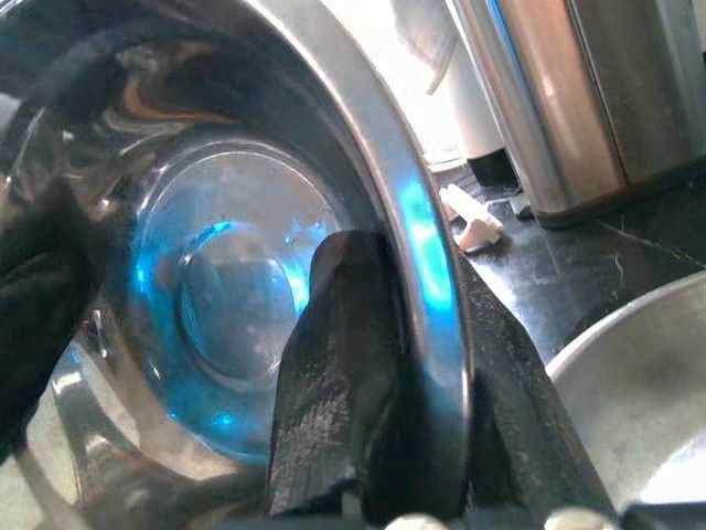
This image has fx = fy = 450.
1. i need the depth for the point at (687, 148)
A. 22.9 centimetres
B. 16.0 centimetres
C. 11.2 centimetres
A
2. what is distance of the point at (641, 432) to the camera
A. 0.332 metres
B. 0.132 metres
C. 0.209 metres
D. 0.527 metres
B
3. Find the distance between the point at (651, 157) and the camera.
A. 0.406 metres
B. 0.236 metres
B
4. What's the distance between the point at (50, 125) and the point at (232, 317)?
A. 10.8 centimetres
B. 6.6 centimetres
B
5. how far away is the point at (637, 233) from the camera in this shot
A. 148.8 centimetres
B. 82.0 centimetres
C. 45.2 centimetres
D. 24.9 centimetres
D
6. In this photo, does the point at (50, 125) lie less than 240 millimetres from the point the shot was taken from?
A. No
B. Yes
B
